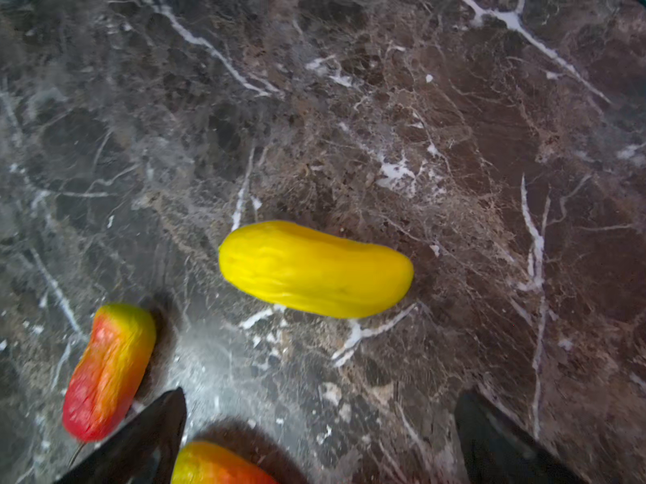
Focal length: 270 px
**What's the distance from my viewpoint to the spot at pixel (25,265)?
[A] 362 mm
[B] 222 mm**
B

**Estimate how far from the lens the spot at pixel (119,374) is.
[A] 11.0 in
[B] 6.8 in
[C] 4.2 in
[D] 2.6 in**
B

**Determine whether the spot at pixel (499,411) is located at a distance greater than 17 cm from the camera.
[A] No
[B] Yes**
A

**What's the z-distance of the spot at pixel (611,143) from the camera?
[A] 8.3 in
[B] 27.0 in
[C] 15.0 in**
A

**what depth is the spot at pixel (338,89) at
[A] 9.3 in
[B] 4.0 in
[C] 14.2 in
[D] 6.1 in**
A

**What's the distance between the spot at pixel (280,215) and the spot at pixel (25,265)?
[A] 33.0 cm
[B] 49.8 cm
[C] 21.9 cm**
C

